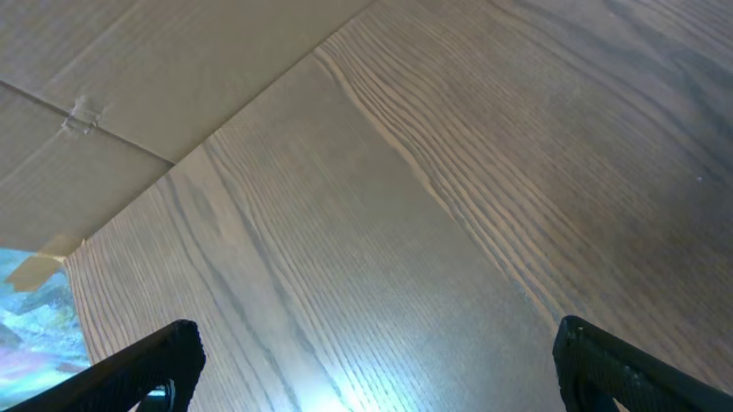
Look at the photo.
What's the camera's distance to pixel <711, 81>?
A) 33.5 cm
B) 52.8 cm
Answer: A
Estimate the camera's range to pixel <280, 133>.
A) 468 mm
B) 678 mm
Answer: A
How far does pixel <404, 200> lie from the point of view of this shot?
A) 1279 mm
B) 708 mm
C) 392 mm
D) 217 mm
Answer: C
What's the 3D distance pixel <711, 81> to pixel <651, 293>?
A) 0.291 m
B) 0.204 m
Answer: B
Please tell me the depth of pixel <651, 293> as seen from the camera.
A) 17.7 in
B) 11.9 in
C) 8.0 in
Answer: B
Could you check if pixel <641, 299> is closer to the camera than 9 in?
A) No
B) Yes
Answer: A
